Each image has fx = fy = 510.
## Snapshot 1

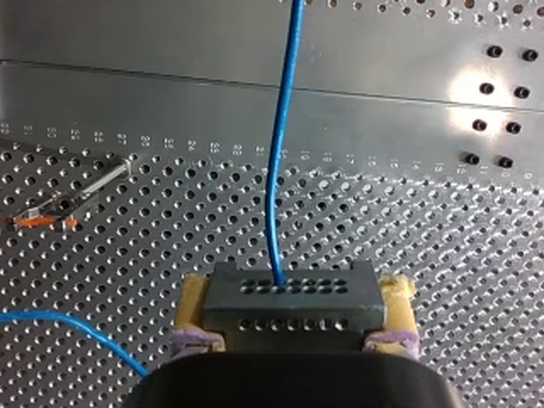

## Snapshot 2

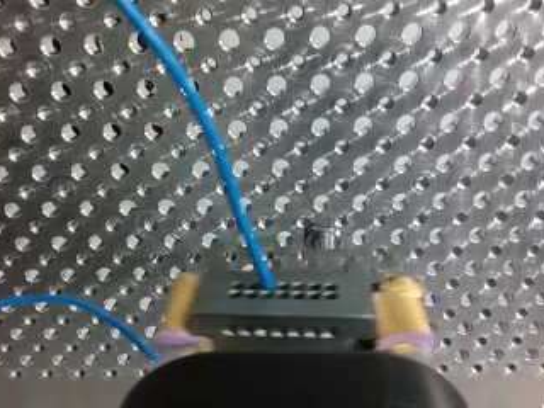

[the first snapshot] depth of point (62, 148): 18.0 inches
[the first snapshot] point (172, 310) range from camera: 19.6 inches
